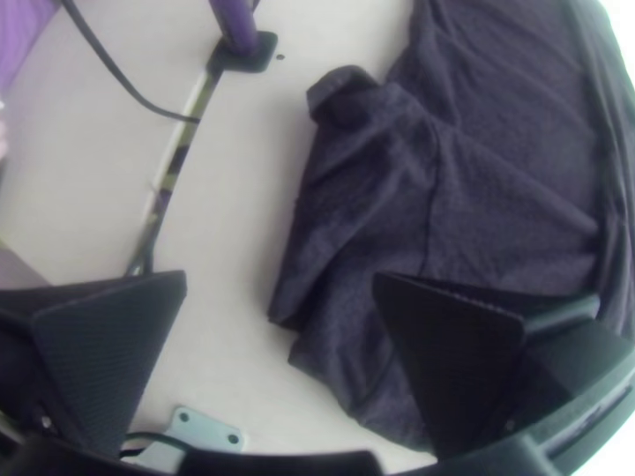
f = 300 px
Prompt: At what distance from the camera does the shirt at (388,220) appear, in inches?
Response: 7.7

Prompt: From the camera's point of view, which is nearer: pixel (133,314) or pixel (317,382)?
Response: pixel (133,314)

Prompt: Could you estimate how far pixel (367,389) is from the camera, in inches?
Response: 6.6

